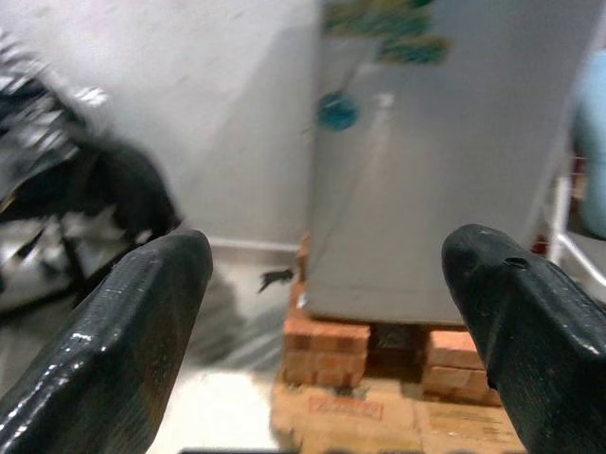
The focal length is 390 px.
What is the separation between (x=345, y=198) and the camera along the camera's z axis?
29.99 inches

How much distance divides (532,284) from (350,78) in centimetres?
62.5

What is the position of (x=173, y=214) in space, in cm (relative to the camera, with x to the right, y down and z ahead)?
(-34.4, -4.0, 100.3)

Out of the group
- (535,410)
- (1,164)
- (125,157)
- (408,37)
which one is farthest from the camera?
(125,157)

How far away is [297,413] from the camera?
0.921 m

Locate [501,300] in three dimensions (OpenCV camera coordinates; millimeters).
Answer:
(39, 14, 77)

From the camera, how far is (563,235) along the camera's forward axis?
903mm

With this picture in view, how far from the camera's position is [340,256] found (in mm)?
832

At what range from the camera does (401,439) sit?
2.865ft

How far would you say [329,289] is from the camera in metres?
0.878

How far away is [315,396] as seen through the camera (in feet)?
3.145

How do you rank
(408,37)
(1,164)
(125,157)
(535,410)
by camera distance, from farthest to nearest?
(125,157), (1,164), (408,37), (535,410)

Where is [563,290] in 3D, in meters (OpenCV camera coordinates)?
(0.045, 0.011, 0.067)

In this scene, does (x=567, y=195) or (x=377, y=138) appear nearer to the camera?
(x=377, y=138)

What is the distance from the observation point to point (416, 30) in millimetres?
591

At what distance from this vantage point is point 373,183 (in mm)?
740

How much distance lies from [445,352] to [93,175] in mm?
892

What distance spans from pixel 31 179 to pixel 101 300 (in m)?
0.926

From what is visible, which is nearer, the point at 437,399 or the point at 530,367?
the point at 530,367

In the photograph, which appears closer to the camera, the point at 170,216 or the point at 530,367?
the point at 530,367

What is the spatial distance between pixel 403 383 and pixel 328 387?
0.198m

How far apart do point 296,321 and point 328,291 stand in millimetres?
118
